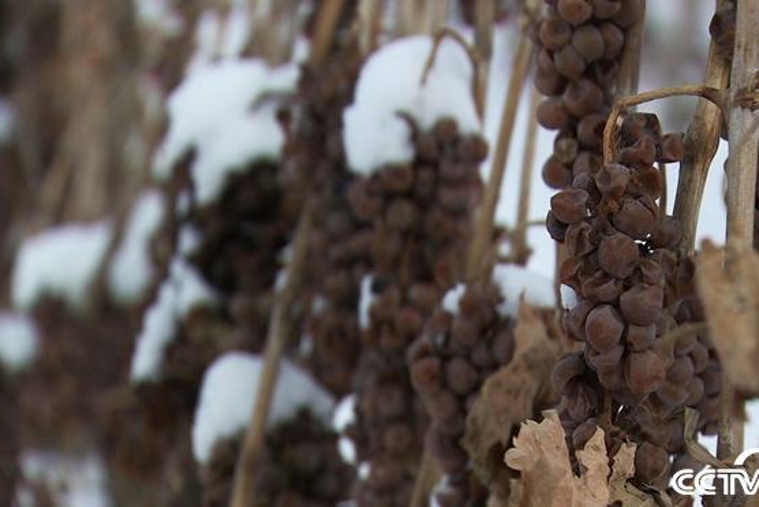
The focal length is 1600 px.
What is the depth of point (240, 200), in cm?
80.1
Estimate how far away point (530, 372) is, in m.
0.58
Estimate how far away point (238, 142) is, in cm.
80.9
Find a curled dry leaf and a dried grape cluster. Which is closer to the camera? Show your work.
Curled dry leaf: at (512, 396), depth ≈ 58.1 cm
Dried grape cluster: at (629, 308), depth ≈ 47.8 cm
Depths: 47.8 < 58.1
Answer: dried grape cluster
